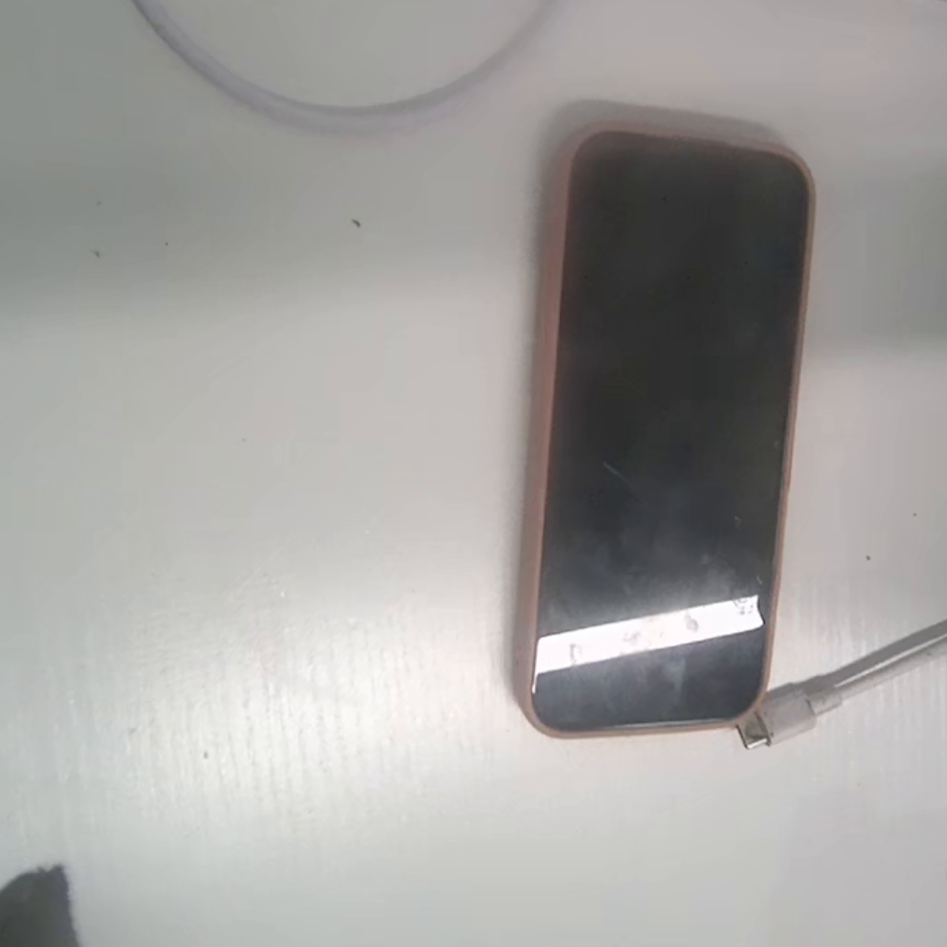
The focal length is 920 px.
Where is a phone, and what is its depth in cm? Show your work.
Location: (675, 266)
Endpoints: (638, 730), (686, 136)
Size in pixels = sqrt((686 - 638)**2 + (730 - 136)**2) = 596 px
Actual size ~ 14.8 cm
Distance = focal length * actual size / size in pixels = 920 * 14.8 / 596 = 22.8 cm
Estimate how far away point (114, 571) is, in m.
0.211
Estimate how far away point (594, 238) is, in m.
0.230
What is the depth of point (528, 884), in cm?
25.2
